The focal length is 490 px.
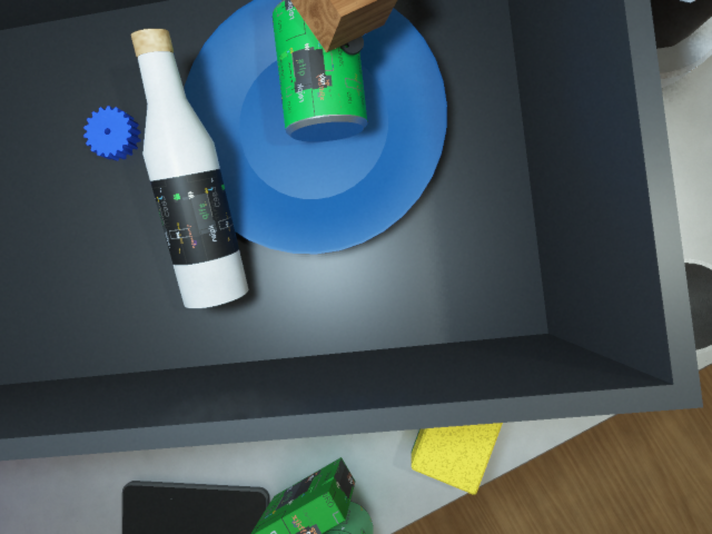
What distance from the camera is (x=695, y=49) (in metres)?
0.42

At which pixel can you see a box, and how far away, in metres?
[310,503], 0.400 metres

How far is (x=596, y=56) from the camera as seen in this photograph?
0.28 m

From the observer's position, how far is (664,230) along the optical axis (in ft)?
0.79

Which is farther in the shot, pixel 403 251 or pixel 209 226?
pixel 403 251

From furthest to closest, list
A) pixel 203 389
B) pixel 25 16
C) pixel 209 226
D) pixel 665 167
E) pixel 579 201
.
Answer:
pixel 25 16 → pixel 209 226 → pixel 203 389 → pixel 579 201 → pixel 665 167

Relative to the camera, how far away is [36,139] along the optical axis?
51.5 centimetres

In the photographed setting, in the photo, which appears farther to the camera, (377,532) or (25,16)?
(25,16)

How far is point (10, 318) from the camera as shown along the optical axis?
0.51 meters

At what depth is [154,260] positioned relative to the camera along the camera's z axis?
19.62 inches

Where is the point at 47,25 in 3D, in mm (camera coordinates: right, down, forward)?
(-326, -256, 516)

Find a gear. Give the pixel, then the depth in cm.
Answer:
(111, 134), 48.7 cm

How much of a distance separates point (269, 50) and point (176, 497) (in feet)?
1.49

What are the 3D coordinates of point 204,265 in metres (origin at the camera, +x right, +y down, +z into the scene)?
(-0.131, -0.001, 0.423)

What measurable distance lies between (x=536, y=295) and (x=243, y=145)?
1.048 ft

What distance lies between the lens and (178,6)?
19.72 inches

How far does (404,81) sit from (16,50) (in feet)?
1.36

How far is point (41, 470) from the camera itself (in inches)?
20.09

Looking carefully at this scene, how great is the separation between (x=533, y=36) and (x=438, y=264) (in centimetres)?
20.9

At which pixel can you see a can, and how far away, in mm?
(316, 82), 402 mm

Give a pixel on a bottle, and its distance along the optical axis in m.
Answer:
[187, 181], 0.406 m
